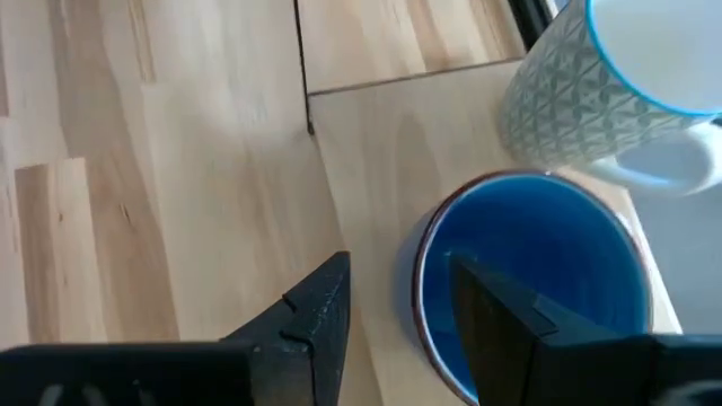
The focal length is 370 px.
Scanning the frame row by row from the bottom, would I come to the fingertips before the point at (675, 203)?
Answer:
Yes.
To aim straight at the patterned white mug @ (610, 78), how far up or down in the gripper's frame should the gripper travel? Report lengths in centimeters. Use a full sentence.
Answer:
Aligning the fingers with the patterned white mug @ (610, 78), as seen in the wrist camera, takes a vertical move of 5.1 cm up.
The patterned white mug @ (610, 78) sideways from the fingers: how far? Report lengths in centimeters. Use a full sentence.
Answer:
The lateral shift required before the jaws line up with the patterned white mug @ (610, 78) is 8.8 cm right.
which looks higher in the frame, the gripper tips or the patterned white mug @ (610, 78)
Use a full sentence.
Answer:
In the frame, the patterned white mug @ (610, 78) appears higher than the gripper tips.
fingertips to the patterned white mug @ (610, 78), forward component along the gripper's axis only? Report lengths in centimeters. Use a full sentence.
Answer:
Moving straight along its axis, the tool tip reaches the level of the patterned white mug @ (610, 78) after 6.1 cm.
